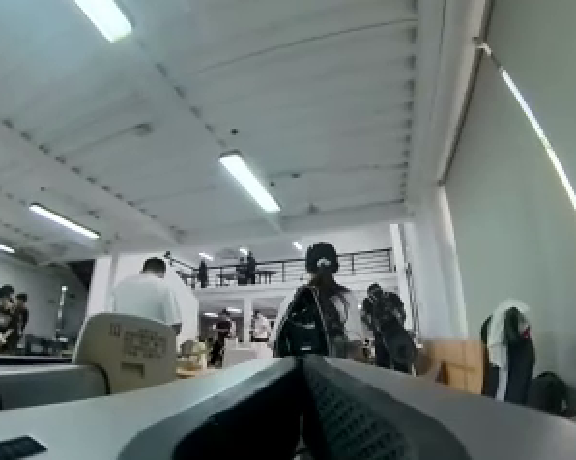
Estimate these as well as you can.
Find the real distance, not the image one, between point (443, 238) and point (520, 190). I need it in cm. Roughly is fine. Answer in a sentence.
The actual distance between point (443, 238) and point (520, 190) is close to 178cm.

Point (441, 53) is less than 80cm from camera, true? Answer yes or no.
no

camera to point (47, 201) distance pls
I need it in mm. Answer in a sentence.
The distance from the camera to point (47, 201) is 4388mm.

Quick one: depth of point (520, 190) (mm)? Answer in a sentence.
Point (520, 190) has a depth from the camera of 1557mm.

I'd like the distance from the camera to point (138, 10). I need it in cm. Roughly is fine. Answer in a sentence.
Point (138, 10) appears at a camera distance of 169cm.

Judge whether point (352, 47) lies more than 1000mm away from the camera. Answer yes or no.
yes

